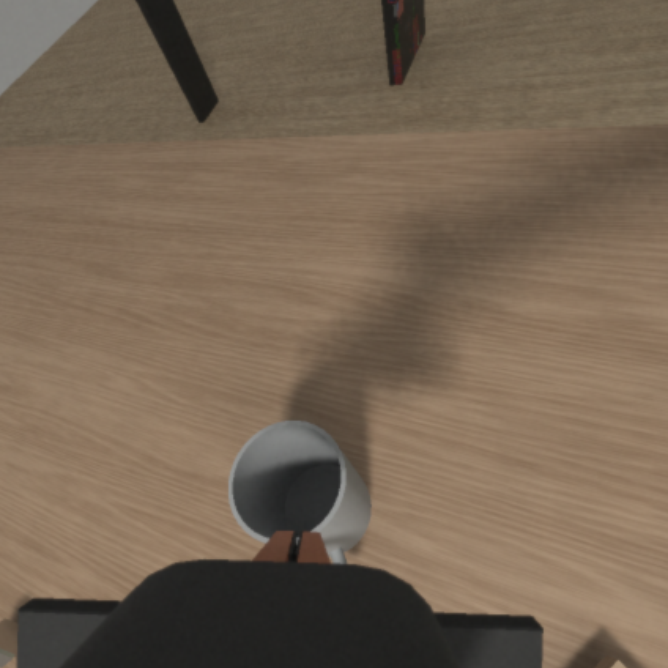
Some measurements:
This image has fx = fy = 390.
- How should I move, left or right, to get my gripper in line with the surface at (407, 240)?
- Right, no doubt.
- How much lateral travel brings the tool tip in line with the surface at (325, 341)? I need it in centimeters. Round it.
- About 1 centimeter to the right, I think.
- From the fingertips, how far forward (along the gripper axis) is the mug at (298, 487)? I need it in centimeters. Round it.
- Estimated 18 centimeters.
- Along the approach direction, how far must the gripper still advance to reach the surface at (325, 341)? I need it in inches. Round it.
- Roughly 10 inches.
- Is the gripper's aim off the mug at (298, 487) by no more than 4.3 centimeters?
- yes
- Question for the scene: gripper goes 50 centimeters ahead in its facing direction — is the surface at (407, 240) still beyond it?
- no
